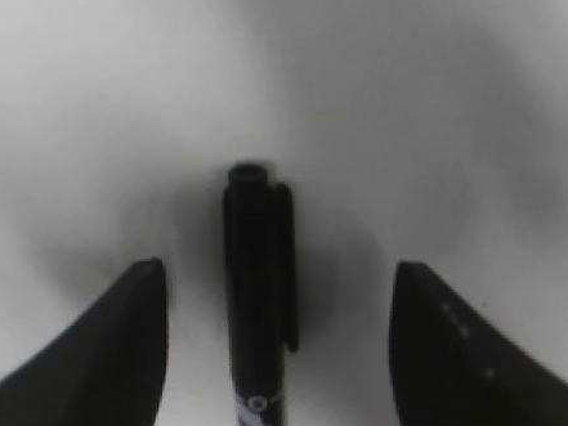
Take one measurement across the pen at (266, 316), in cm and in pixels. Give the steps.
Actual size ≈ 1.4 cm
Endpoints: (228, 318), (295, 315)
Apparent size = sqrt((295 - 228)^2 + (318 - 315)^2) = 67 px
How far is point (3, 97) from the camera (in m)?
0.116
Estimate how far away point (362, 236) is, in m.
0.129
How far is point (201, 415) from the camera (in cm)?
14.5
